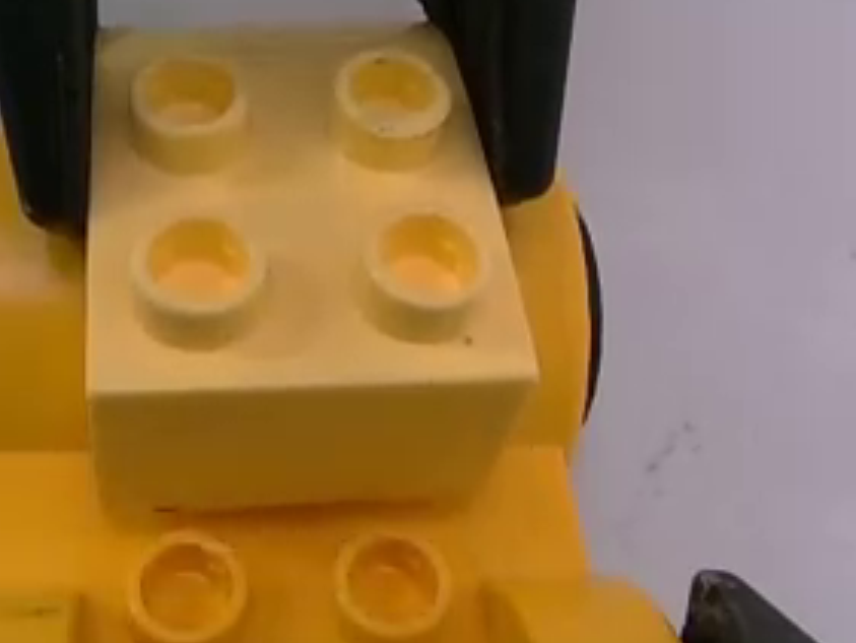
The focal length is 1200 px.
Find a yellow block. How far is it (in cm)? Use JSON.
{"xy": [303, 306], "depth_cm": 8.9}
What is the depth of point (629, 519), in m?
0.125
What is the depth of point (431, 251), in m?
0.093
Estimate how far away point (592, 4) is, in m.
0.179
